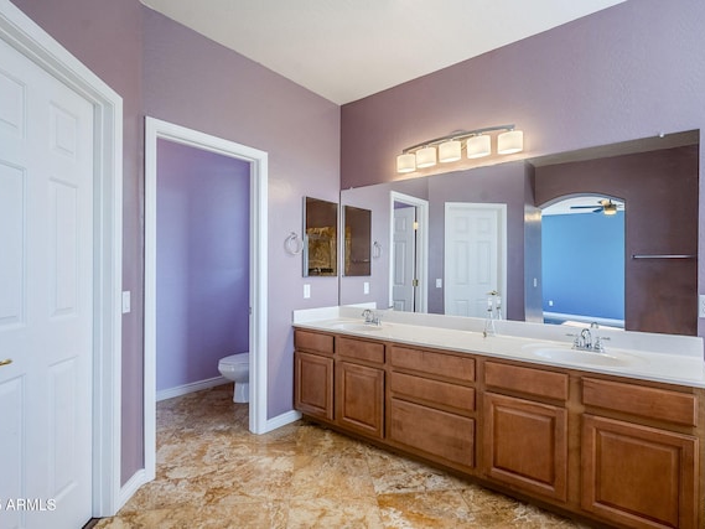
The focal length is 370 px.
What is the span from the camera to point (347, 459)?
2395 millimetres

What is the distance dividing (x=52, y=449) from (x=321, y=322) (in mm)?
1787

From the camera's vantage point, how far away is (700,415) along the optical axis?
141 cm

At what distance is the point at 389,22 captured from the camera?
7.31 feet

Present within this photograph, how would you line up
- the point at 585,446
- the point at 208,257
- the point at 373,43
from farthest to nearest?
the point at 208,257 → the point at 373,43 → the point at 585,446

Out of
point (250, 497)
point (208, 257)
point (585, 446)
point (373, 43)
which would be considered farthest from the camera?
point (208, 257)

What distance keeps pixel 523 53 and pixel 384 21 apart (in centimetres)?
91

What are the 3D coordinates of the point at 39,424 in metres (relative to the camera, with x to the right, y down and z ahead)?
(-1.25, 0.64, 1.51)

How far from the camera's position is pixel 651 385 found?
150 centimetres

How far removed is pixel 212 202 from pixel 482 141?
2745 mm

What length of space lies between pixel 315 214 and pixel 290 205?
0.88 feet

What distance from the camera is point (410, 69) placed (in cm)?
275

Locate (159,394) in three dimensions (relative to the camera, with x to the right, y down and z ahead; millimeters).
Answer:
(-1778, 1201, 3471)

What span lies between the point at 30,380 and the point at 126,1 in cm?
186

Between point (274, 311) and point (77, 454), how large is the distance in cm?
139

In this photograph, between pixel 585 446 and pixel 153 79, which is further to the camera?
pixel 153 79

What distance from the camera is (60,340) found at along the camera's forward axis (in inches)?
64.3

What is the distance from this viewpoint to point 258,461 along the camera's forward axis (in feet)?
7.75

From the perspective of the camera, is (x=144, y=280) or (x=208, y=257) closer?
(x=144, y=280)

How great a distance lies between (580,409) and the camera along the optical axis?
5.48ft

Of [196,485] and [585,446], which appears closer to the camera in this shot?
[585,446]

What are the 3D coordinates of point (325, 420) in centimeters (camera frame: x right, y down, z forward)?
(-20, 117, 277)

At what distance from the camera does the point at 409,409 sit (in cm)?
227
